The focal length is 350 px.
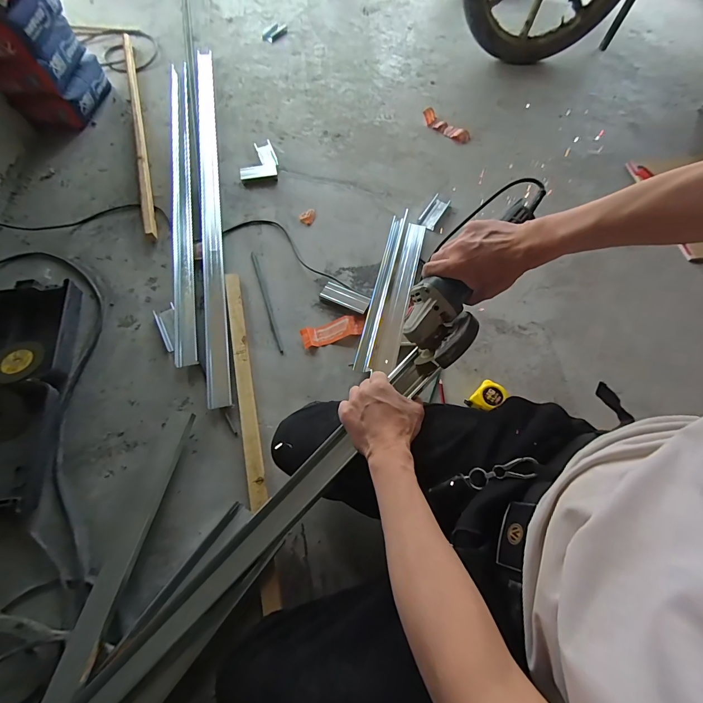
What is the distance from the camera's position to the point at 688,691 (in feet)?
0.605

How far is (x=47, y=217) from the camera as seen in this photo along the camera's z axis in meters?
0.943

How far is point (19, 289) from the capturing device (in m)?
0.775

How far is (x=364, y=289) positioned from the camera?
2.897ft

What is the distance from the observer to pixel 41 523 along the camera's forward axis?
65.0 centimetres

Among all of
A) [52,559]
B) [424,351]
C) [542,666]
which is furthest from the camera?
[52,559]

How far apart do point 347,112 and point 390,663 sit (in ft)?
4.610

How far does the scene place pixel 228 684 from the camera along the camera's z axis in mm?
454

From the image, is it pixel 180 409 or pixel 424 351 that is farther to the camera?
pixel 180 409

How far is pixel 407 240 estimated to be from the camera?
3.028ft

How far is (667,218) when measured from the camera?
36.4 cm

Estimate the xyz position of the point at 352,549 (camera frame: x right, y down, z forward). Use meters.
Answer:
(0.002, 0.359, 0.635)

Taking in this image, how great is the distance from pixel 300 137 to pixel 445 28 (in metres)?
0.851

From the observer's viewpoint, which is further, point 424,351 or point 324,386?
point 324,386

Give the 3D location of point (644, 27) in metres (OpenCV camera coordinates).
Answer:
(1.199, -1.329, 1.431)

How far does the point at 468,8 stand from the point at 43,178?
4.793 feet

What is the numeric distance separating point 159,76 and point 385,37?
2.848 feet

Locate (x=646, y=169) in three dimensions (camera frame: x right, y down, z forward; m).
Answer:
(0.879, -0.543, 1.041)

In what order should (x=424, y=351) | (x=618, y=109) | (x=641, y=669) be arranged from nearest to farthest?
1. (x=641, y=669)
2. (x=424, y=351)
3. (x=618, y=109)

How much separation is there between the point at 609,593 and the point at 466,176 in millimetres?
1072

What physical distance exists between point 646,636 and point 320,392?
619mm

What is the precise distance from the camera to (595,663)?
22.9 cm
